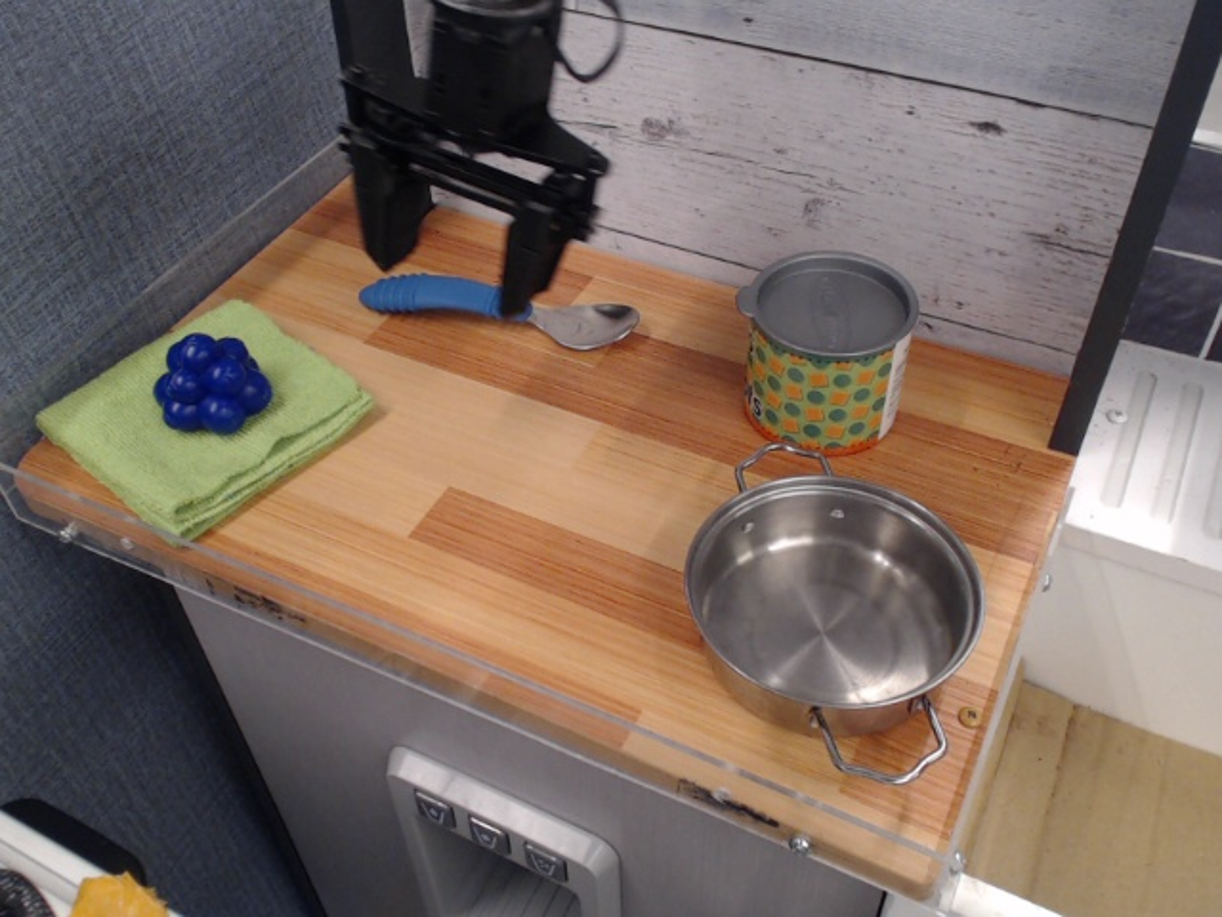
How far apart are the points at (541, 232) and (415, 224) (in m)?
0.07
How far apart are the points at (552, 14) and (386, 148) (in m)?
0.07
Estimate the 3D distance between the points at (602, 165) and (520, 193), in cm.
3.2
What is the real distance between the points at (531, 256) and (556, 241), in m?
0.01
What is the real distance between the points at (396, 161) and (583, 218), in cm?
7.3
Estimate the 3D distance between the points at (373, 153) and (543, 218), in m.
0.07
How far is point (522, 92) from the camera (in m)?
0.39
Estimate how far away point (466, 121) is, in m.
0.39
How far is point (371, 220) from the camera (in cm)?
42.7
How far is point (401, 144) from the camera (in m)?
0.42
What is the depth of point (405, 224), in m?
0.44
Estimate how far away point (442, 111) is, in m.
0.39
